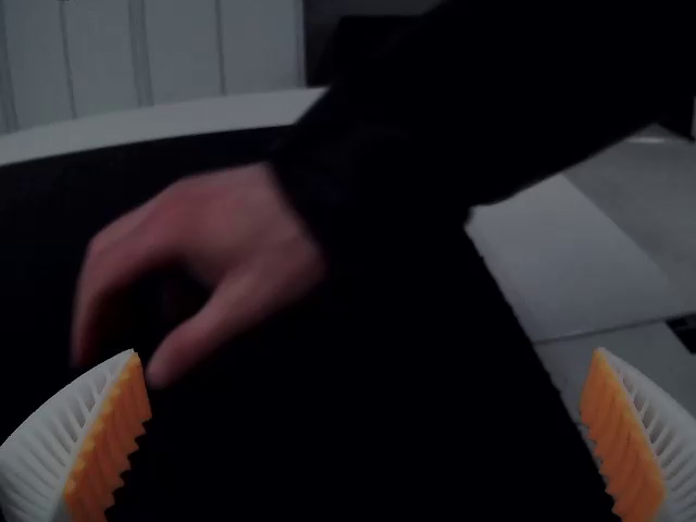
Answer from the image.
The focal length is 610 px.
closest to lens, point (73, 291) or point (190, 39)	Point (73, 291).
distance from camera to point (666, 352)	42 cm.
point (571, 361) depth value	42 cm.
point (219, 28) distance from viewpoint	323 cm.
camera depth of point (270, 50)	335 cm.
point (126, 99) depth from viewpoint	338 cm.
